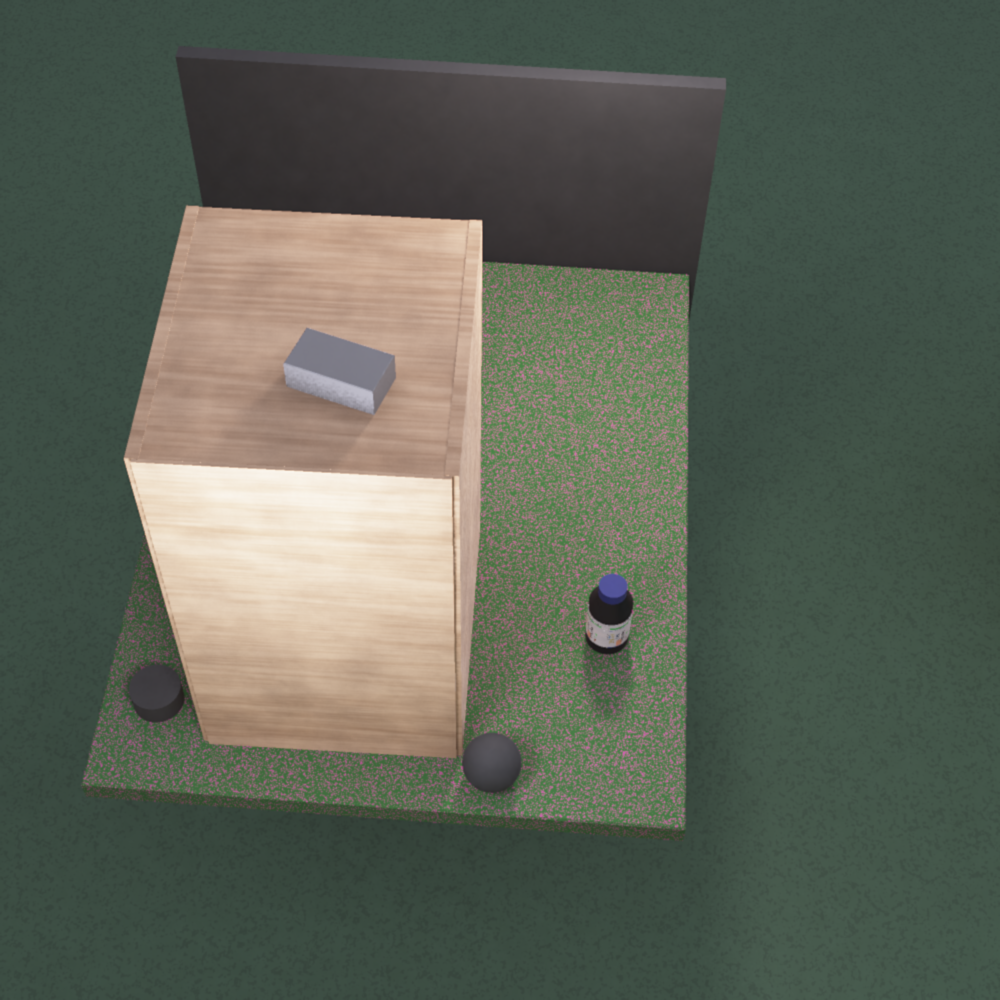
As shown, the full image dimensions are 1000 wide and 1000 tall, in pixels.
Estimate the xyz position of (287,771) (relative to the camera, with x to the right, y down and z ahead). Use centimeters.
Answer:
(-21.9, 28.0, 166.1)

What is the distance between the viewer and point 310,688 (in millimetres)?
1571

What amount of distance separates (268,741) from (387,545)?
1.298 feet

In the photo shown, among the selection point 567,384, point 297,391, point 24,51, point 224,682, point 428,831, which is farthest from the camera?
point 24,51

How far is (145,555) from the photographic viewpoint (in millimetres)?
1817

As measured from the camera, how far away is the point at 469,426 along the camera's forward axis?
1426 mm

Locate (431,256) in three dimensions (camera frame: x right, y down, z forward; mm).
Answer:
(-61, -217, 1432)

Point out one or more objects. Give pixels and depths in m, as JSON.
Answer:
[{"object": "box", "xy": [340, 371], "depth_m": 1.311}, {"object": "bottle", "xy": [609, 615], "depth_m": 1.691}]

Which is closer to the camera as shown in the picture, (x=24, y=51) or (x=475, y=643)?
(x=475, y=643)

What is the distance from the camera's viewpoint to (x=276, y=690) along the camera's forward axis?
1.578 m

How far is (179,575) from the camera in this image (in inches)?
55.95

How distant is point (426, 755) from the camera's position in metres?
1.671

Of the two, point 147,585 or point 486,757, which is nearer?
point 486,757

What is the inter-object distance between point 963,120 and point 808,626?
1.432 meters

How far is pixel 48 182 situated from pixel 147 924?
171.2 cm

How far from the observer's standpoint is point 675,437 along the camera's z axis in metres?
1.929

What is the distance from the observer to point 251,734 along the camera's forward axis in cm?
165.6

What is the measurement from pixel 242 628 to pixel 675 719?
489 mm
